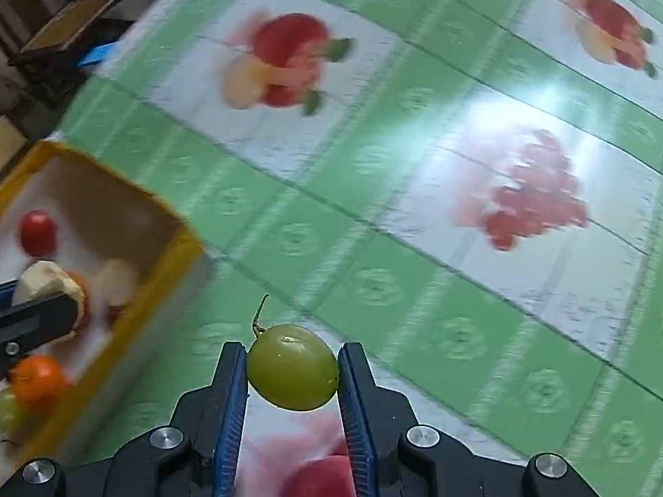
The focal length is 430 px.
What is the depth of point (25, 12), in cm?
127.3
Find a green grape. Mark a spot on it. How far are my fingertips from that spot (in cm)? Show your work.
Where the fingertips would meet: pixel (287, 365), depth ≈ 12.9 cm
Green grape: pixel (293, 366), depth ≈ 11.2 cm
Forward = object depth - fingertip depth = 11.2 - 12.9 = -1.7 cm
Right of the fingertips ≈ 0.1 cm
Down from the fingertips ≈ -0.4 cm
Distance = √(forward² + right² + down²) = √((-1.7)² + 0.1² + (-0.4)²) = 1.7 cm
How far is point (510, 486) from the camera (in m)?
0.06
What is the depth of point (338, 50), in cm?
27.3
